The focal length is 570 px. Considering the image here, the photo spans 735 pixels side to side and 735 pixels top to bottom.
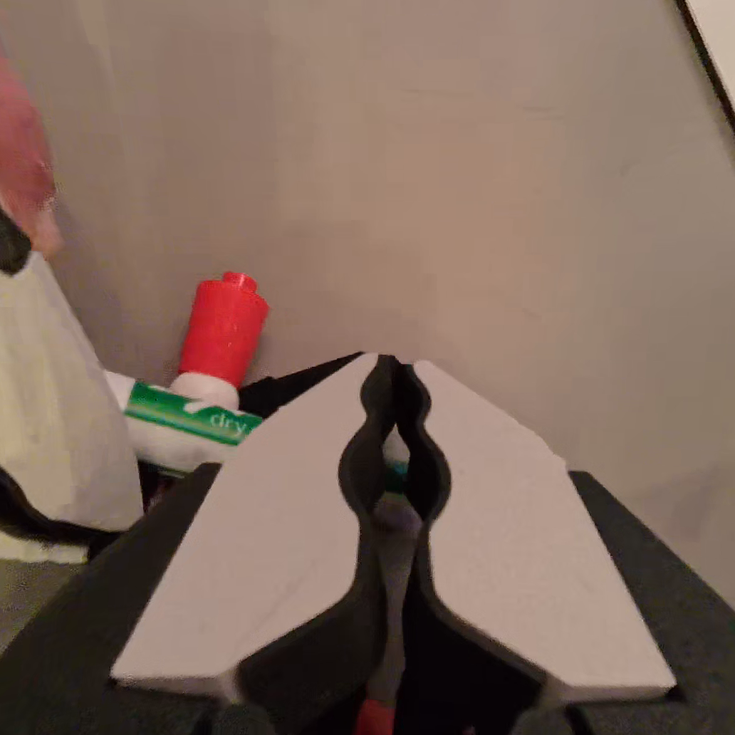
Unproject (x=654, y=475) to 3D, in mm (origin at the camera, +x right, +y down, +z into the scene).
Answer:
(86, 33, 166)

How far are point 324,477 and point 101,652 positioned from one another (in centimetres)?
3.8

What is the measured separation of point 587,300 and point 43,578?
0.17 metres

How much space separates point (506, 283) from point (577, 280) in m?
0.02

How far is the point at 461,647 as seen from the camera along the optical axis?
6.5cm

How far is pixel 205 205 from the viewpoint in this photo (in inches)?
6.75

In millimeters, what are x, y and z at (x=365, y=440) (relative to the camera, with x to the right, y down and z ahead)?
(0, 13, 99)

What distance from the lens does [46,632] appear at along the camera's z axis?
6.6 centimetres

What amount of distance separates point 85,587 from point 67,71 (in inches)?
6.39

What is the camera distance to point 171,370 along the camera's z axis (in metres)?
0.15

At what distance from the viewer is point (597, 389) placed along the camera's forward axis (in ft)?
0.56

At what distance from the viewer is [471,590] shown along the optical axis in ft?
0.23

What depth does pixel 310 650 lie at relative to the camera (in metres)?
0.07

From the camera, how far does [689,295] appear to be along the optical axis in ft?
0.61

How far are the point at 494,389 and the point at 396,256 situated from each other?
0.05m

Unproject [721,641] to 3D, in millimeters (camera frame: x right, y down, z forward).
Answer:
(42, 33, 64)

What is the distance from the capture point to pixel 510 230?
0.604 feet
